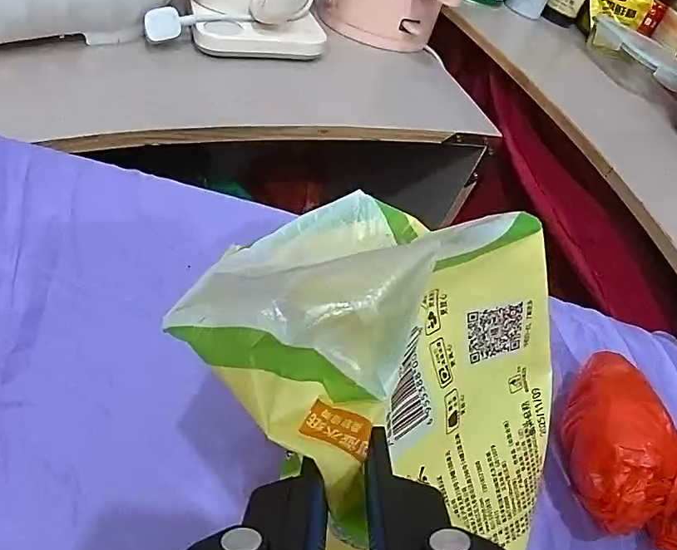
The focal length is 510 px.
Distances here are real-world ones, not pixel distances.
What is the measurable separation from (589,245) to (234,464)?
438 mm

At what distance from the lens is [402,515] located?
0.081m

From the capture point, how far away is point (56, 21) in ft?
1.279

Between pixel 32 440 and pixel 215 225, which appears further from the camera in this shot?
pixel 215 225

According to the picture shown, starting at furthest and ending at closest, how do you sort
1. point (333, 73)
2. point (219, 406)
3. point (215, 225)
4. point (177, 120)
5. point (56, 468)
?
point (333, 73) > point (177, 120) > point (215, 225) > point (219, 406) > point (56, 468)

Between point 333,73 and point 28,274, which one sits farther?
point 333,73

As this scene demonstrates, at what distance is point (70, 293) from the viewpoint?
0.233m

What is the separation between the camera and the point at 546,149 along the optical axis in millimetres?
541

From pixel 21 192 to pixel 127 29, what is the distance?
0.263 meters

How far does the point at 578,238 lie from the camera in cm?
50.5

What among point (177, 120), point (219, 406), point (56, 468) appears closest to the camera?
point (56, 468)

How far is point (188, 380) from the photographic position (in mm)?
225

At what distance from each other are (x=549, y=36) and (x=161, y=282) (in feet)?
2.259

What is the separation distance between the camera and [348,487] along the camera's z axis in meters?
0.104

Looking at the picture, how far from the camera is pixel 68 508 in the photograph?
0.565 feet

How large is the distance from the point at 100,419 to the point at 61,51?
399 mm

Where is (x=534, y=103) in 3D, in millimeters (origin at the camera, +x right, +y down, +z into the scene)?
(232, -208, 557)

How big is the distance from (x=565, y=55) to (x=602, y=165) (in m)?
0.277

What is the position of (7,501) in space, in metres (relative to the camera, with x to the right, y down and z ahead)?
(-0.138, 0.091, 0.165)

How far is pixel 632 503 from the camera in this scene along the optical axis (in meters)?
0.207

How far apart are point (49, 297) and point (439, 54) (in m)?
0.611

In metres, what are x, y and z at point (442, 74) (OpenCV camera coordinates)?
(0.124, -0.246, 0.581)

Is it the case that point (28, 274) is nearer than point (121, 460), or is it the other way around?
point (121, 460)
